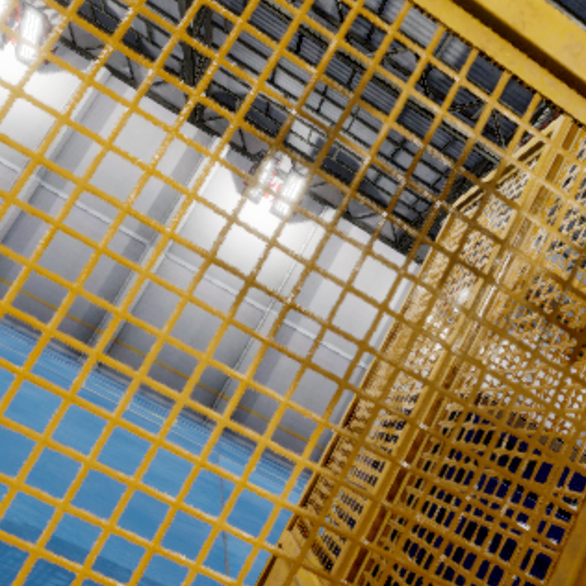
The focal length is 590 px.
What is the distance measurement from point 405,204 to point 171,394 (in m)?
19.2

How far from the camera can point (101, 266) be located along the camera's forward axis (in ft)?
61.5

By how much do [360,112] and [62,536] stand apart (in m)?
15.0

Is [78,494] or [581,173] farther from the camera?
[78,494]

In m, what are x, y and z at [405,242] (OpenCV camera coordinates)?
(3.73, -1.55, 19.39)

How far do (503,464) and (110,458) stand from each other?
436cm

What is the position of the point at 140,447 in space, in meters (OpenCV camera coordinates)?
(-1.69, 1.78, 6.76)

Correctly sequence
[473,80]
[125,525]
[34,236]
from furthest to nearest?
[34,236], [473,80], [125,525]

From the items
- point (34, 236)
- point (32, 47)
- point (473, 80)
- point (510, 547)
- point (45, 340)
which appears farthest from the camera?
point (34, 236)

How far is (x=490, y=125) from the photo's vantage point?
13.7 meters

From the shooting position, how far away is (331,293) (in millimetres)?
19457

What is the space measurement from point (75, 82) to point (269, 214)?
6.76 m

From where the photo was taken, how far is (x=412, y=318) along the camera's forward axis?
2755 mm

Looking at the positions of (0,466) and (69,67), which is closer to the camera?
(69,67)

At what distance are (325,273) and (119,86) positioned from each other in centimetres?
2064

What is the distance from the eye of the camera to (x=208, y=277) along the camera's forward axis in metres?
19.1

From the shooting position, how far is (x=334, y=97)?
16.3m

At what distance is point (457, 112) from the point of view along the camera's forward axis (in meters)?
14.0

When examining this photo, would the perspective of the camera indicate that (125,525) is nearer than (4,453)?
Yes

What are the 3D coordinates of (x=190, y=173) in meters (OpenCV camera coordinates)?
(-3.03, -3.52, 19.57)

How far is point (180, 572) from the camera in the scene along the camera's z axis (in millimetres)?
3016

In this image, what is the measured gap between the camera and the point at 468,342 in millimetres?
1677

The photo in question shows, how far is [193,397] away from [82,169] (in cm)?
750
